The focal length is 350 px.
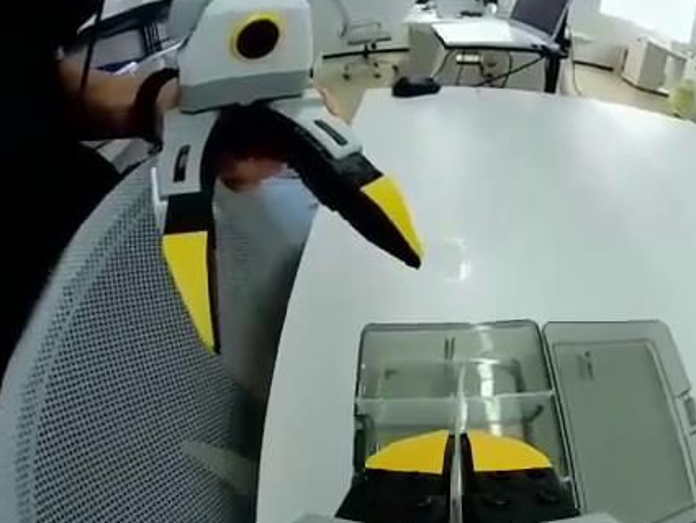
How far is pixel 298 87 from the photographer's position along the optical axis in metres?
0.189

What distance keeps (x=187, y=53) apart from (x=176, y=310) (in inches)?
7.08

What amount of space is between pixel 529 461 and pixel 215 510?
0.236 m

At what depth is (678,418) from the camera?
13.6 cm

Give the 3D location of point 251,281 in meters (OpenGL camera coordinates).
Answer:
(-0.090, -0.017, -0.310)

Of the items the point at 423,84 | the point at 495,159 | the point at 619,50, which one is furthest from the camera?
the point at 619,50

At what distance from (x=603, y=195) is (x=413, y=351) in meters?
0.331

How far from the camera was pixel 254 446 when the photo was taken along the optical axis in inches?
9.68

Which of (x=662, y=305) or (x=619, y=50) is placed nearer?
(x=662, y=305)

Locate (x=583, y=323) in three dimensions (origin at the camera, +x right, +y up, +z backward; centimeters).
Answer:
(16.2, -4.4, -19.7)

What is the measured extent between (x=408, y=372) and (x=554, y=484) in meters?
0.184

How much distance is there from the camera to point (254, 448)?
245 millimetres

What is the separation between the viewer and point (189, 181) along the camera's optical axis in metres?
0.145

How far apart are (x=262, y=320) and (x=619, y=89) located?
4.403m

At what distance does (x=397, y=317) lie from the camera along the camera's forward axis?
279 millimetres

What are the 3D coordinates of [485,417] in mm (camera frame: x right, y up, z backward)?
(86, -103, -197)

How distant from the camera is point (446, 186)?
396 mm

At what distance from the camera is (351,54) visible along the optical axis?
13.199 feet

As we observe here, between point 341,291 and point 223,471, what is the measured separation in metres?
0.186

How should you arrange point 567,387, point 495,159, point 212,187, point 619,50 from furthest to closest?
point 619,50 → point 495,159 → point 567,387 → point 212,187

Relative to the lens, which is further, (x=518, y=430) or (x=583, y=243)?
(x=583, y=243)

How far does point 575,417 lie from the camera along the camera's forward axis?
163 millimetres

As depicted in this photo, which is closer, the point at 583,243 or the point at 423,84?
the point at 583,243
